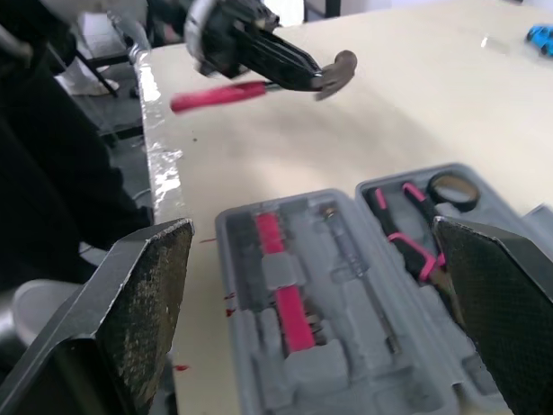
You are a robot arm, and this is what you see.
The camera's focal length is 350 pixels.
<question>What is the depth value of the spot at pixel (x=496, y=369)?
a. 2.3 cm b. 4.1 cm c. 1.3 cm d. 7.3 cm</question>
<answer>d</answer>
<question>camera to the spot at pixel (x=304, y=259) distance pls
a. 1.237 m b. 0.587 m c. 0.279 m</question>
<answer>c</answer>
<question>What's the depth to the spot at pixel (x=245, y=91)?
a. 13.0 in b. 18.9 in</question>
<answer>a</answer>
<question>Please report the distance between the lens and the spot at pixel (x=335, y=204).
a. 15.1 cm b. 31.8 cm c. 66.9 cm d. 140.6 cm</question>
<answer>b</answer>
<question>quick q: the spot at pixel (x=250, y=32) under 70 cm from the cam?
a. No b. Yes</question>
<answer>b</answer>
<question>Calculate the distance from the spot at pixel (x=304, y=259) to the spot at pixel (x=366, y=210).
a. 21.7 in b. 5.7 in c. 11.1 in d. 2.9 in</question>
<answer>d</answer>
